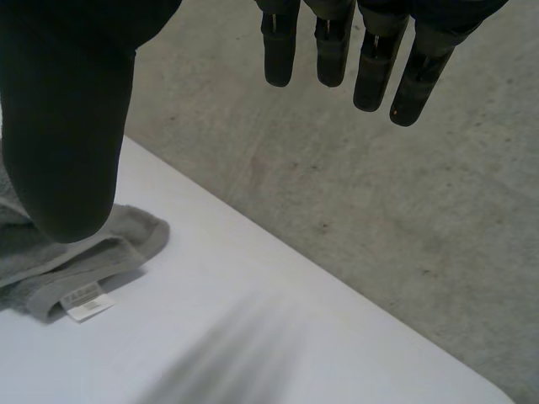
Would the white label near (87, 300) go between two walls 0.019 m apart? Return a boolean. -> False
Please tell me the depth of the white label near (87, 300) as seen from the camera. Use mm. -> ~329 mm
